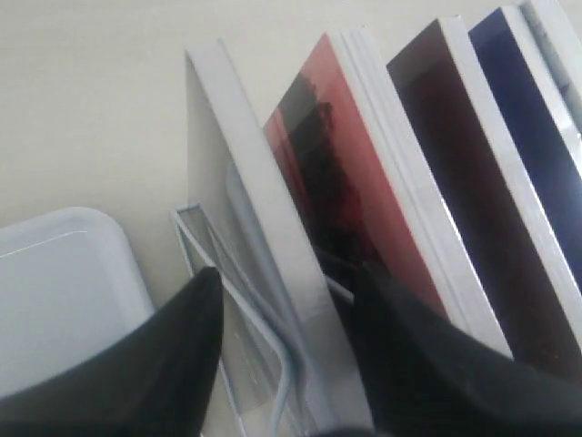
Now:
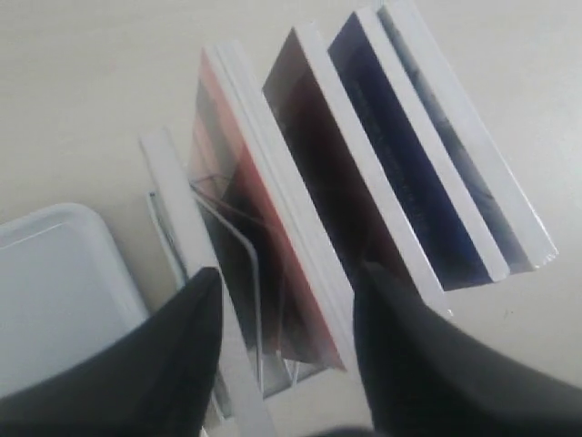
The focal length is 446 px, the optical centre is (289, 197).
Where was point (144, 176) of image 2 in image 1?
[171, 182]
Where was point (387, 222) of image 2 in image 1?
[557, 278]
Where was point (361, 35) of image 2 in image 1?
[504, 34]
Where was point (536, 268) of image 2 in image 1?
out of view
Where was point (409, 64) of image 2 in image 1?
[561, 75]
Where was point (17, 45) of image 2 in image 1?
[35, 19]
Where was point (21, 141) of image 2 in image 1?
[31, 130]
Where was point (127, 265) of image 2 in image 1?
[146, 286]
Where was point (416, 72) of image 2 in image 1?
[570, 86]
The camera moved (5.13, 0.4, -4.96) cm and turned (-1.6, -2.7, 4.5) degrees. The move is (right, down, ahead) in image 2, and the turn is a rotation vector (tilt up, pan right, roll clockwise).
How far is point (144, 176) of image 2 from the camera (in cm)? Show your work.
Same point in image 1: (171, 182)
Lens distortion: small
With the camera's turn undone = (171, 182) rotated by (1.6, 2.7, -4.5) degrees = (192, 178)
Disparity in x = 192 - 144 = 48 px
Pixels from centre = 192 - 289 = -97 px
Depth = (focal length * move right - pixels from centre * move ahead) / disparity = (446 * 5.13 - (-97) * (-4.96)) / 48 = (2287.98 - 481.12) / 48 = 1806.86 / 48 = 37.6 cm
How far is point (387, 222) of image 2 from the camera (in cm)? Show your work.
Same point in image 1: (557, 278)
Lens distortion: small
With the camera's turn undone = (557, 278) rotated by (1.6, 2.7, -4.5) degrees = (591, 245)
Disparity in x = 591 - 387 = 204 px
Pixels from centre = 591 - 289 = 302 px
Depth = (focal length * move right - pixels from centre * move ahead) / disparity = (446 * 5.13 - 302 * (-4.96)) / 204 = (2287.98 - (-1497.92)) / 204 = 3785.9 / 204 = 18.6 cm
